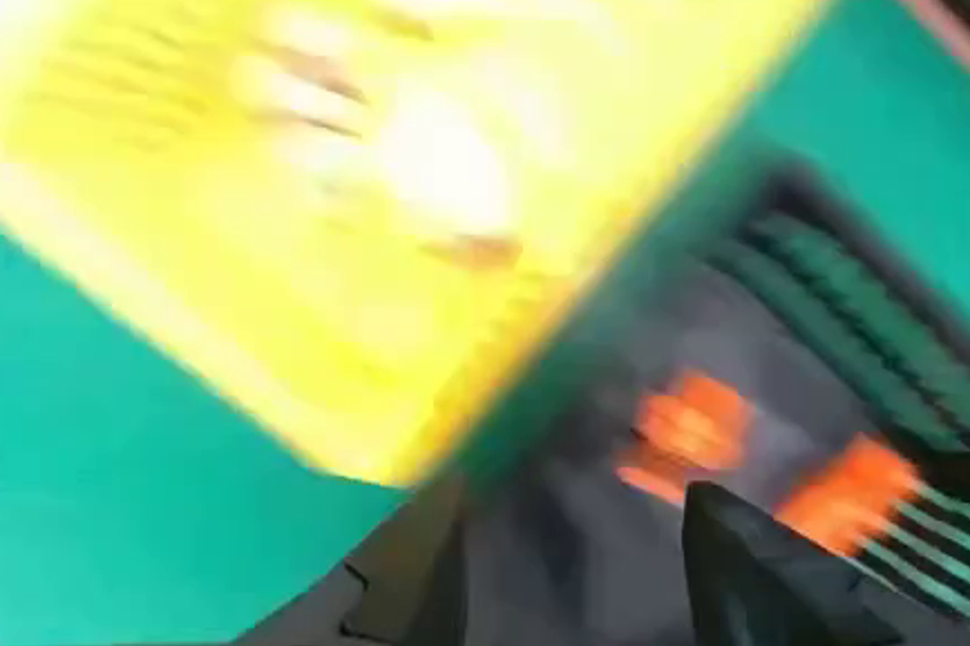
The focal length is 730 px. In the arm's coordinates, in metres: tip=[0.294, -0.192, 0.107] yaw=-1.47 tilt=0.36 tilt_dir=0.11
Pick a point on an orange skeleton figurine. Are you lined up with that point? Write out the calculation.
Orange skeleton figurine: at (691, 423)
Spot straight below the gripper: (550, 457)
Gap right in the picture ≈ 0.037 m
Gap up in the picture ≈ 0.009 m
Picture right, in the arm's axes = (cos(yaw), sin(yaw)) = (cos(-1.47), sin(-1.47)) = (0.101, -0.995)
Picture up, in the arm's axes = (-sin(yaw), cos(yaw)) = (0.995, 0.101)
Move = gap right * picture right + gap up * picture up = 0.037 * (0.101, -0.995) + 0.009 * (0.995, 0.101) = (0.013, -0.036) m
New position = tip + move = (0.294, -0.192) + (0.013, -0.036) = (0.307, -0.228) m
Length of the move = sqrt(0.013^2 + (-0.036)^2) = 0.038 m
Lined up (within 0.02 m)? 0.038 >= 0.02, so no
